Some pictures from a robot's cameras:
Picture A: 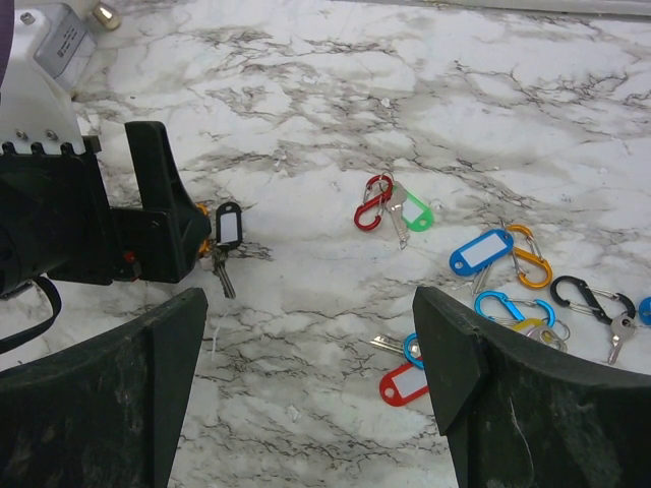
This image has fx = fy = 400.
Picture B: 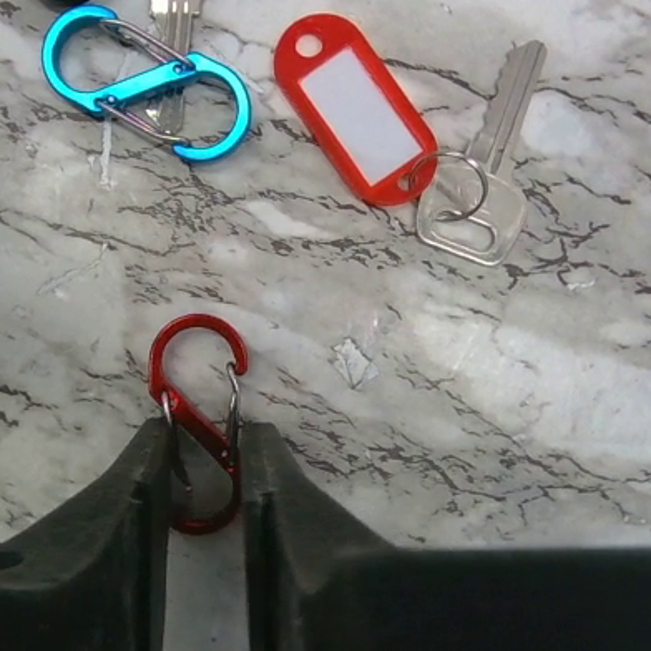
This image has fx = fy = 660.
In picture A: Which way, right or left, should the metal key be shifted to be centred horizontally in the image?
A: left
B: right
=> A
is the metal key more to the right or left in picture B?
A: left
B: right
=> B
